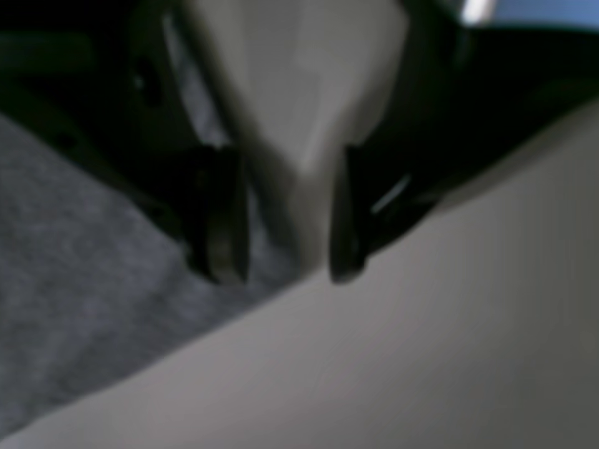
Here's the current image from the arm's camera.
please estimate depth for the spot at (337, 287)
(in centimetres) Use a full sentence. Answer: The camera sees the spot at (337, 287) at a depth of 14.4 centimeters.
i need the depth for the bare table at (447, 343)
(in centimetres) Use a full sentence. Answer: The bare table at (447, 343) sits 14.7 centimeters from the camera.
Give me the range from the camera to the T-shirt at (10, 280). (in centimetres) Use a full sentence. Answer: In this image, the depth of the T-shirt at (10, 280) is roughly 13.9 centimeters.
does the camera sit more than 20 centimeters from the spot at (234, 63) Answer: no
